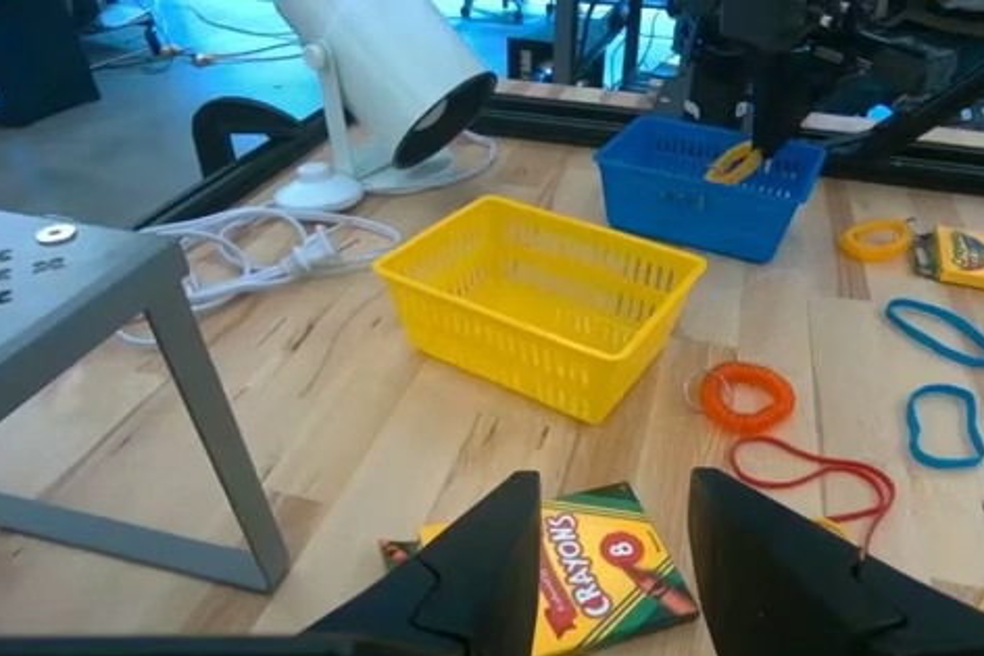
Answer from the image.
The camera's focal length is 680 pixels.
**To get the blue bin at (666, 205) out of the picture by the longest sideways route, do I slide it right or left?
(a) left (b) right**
a

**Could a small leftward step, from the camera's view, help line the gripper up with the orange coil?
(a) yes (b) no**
b

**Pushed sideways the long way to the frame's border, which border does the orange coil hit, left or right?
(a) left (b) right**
a

